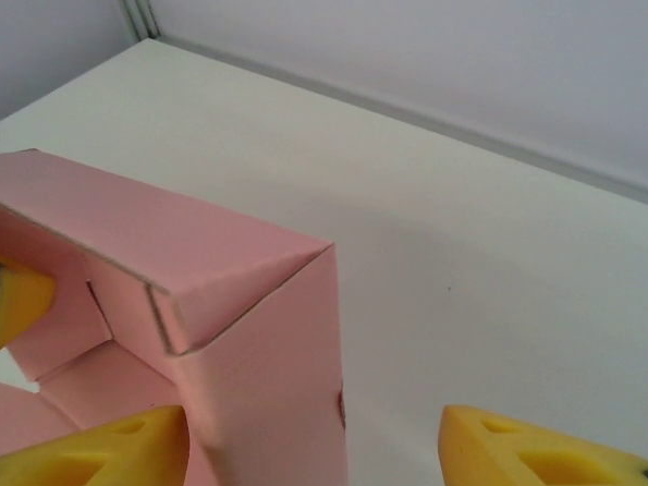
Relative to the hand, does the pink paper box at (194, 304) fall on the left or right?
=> Left.
